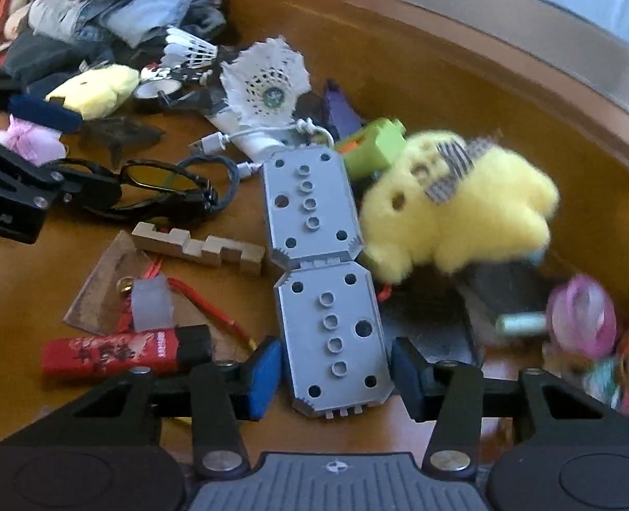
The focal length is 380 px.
Seen from the camera, the spot at pixel (430, 385) lies at a depth of 3.7 inches.
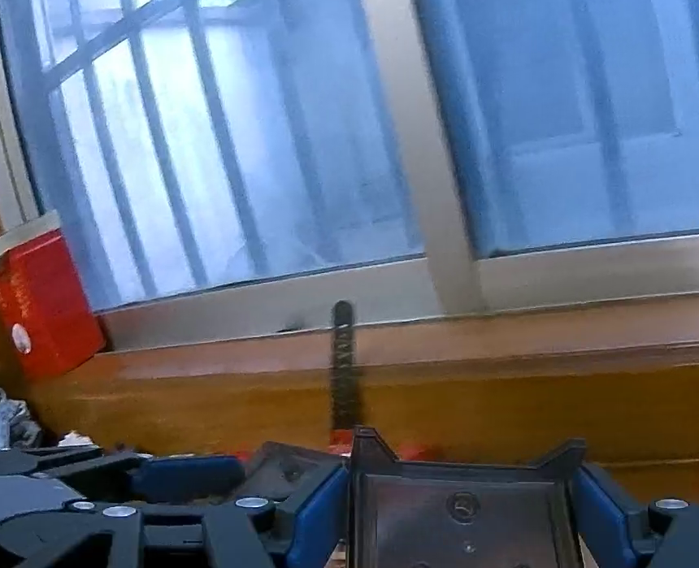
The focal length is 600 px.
Seen from the camera, the spot at pixel (504, 19) lies at a depth of 18.7 inches.
